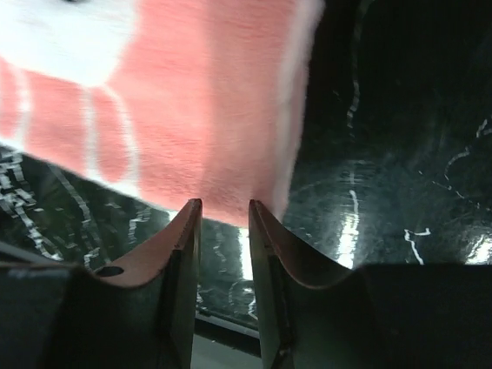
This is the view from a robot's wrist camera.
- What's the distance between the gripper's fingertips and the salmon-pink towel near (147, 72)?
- 65 mm from the fingertips.
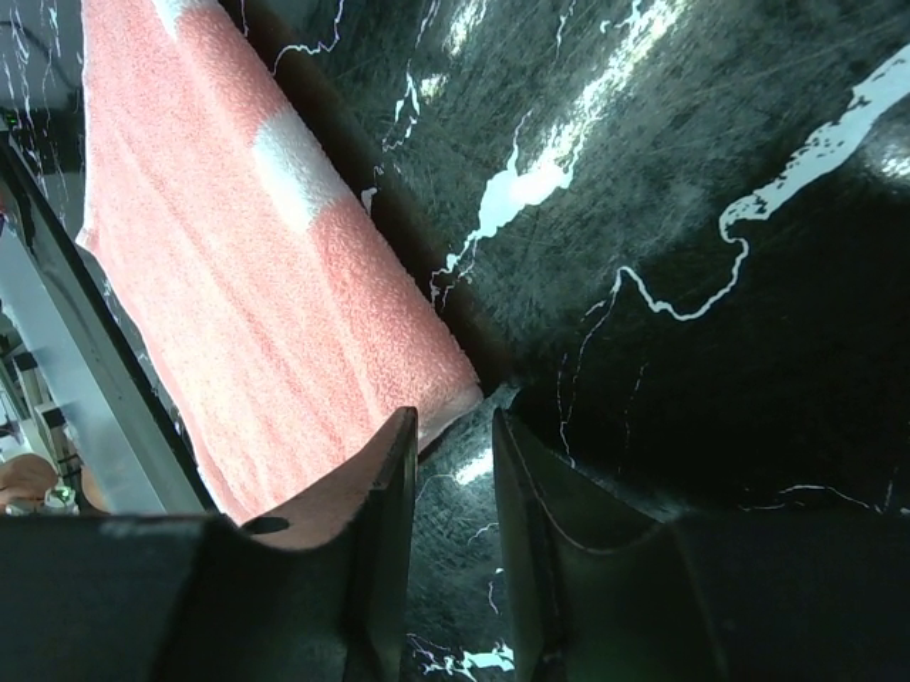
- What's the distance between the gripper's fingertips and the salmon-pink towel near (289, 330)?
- 83 mm from the fingertips.
